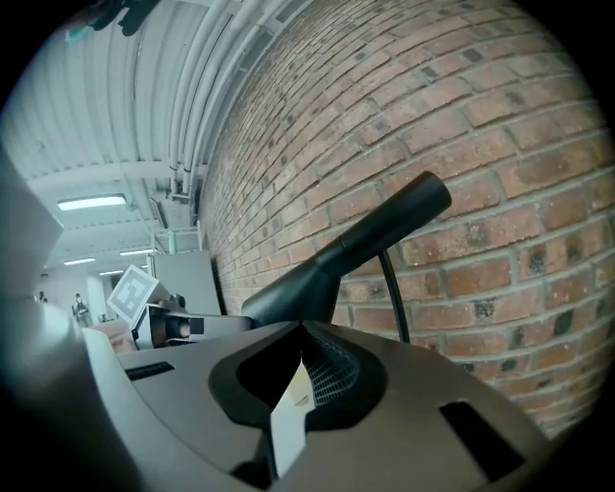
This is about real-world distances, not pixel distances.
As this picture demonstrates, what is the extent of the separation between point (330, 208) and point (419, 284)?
233 millimetres

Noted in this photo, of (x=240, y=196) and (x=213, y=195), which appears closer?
(x=240, y=196)

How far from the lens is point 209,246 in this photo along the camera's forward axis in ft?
4.913

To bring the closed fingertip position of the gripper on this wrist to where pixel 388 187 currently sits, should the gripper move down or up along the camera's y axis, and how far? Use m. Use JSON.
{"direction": "up", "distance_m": 0.158}

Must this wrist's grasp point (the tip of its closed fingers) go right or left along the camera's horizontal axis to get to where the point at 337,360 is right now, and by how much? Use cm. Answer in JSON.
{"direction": "right", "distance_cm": 2.4}

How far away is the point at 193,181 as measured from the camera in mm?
1440

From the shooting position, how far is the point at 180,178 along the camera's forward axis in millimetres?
1329

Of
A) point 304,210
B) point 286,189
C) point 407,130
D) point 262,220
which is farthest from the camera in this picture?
point 262,220

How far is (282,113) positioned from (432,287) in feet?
2.116

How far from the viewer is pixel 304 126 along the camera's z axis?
0.340 meters

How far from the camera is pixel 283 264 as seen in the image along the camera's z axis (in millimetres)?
465

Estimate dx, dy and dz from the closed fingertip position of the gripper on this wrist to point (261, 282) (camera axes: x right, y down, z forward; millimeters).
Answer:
(-181, 92, 488)

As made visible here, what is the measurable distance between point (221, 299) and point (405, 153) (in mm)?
1640

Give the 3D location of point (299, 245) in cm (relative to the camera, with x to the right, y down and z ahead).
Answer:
(-1.9, -0.7, 40.4)

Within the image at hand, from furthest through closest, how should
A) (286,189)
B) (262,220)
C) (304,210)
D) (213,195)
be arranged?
1. (213,195)
2. (262,220)
3. (286,189)
4. (304,210)

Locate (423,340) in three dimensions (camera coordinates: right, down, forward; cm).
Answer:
(21.1, 16.7, 19.3)

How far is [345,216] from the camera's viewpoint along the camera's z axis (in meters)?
0.293

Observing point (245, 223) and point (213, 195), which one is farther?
point (213, 195)

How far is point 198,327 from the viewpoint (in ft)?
0.439

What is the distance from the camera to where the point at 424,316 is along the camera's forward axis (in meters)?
0.196

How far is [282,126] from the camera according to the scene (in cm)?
40.6

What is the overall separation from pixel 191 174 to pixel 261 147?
143.0cm

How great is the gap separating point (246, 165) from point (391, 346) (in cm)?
78.1

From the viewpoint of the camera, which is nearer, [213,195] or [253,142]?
[253,142]

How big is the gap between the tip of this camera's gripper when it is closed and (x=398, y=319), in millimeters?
117

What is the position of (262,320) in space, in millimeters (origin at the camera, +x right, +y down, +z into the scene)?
(-53, 88, 162)

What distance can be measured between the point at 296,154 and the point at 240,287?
0.758m
